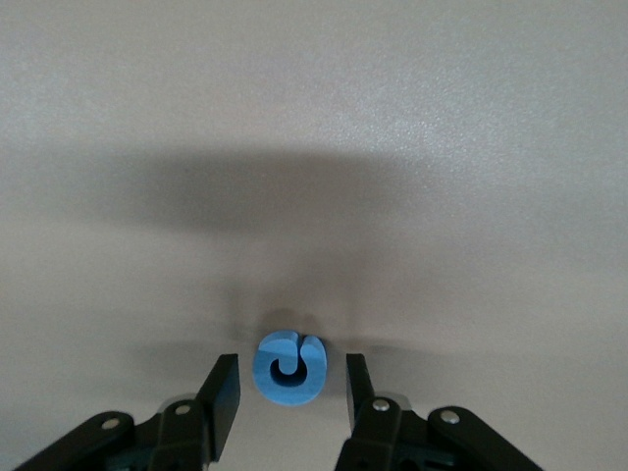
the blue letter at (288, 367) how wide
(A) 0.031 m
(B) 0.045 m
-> A
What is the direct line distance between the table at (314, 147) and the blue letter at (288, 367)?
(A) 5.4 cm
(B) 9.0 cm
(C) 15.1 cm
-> B
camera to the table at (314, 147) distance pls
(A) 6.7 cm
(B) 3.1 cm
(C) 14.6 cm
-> C
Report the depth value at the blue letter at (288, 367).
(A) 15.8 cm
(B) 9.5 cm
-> A
